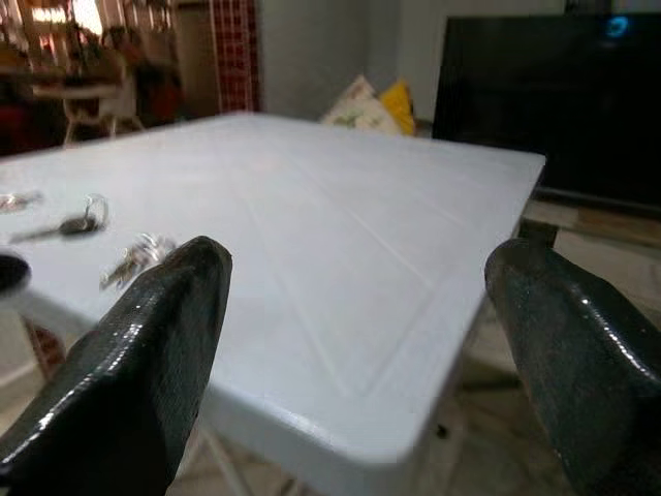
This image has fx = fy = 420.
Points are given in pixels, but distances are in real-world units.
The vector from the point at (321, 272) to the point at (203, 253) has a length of 281 mm.
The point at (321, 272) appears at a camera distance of 368 mm.
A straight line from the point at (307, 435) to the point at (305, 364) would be 51 mm long.
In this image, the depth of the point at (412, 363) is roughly 262 mm.
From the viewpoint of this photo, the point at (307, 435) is 215 mm away.
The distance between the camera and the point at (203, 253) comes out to 88 mm.
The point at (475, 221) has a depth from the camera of 482 mm.
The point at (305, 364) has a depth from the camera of 260 mm.
